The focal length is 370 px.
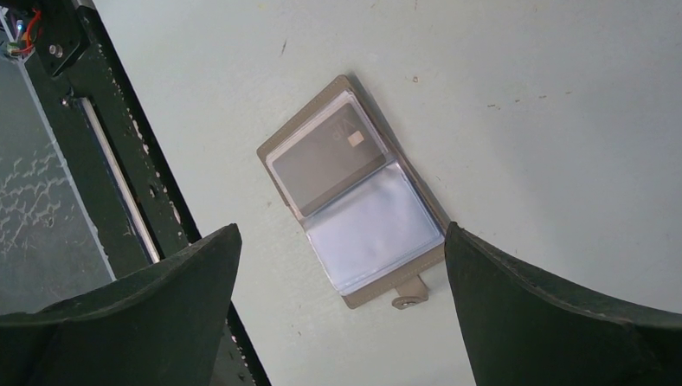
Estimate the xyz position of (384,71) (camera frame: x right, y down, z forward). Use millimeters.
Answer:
(33, -91, 279)

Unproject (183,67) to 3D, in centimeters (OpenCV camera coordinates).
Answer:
(-15.0, -11.9, 35.5)

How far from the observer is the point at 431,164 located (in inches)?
10.74

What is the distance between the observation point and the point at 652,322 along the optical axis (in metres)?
0.056

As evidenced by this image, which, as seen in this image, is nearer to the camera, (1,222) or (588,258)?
(588,258)

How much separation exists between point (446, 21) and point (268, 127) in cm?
16.4

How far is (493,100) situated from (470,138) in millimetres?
29

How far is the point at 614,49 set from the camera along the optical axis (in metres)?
0.222

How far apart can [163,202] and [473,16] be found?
32.7cm

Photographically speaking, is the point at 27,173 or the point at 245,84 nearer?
the point at 245,84

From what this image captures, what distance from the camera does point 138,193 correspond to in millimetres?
393

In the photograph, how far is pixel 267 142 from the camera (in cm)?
32.1

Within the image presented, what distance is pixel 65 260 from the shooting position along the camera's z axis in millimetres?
449

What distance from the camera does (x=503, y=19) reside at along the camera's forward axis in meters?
0.245

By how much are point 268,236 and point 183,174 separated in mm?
112

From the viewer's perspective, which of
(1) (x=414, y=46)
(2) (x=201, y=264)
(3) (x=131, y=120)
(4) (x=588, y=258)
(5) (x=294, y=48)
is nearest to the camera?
(2) (x=201, y=264)

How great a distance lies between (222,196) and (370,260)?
156mm

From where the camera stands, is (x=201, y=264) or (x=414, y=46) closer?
(x=201, y=264)

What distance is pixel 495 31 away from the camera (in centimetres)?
24.7

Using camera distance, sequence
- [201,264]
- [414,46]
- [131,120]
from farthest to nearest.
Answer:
[131,120]
[414,46]
[201,264]

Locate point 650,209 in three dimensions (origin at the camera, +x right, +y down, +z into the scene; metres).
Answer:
(0.189, 0.010, 0.224)

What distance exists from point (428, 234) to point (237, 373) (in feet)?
0.781

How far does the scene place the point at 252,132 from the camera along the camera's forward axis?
1.087 ft
